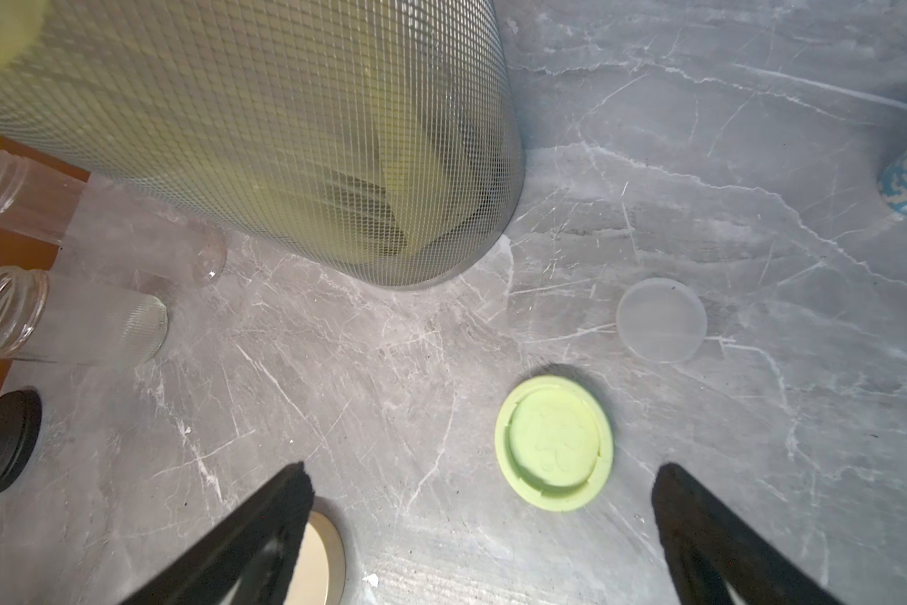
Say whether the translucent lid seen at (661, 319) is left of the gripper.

no

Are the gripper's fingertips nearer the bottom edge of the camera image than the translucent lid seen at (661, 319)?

yes

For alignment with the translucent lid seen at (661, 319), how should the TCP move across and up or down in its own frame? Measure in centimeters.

right 12.0; down 4.0

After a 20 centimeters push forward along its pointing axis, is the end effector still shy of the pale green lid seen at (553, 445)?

no

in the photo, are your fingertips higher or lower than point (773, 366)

lower

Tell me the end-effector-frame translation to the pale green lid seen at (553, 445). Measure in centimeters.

right 4.9; down 11.9; forward 11.3

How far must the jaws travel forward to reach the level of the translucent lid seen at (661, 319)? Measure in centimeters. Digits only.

14.2

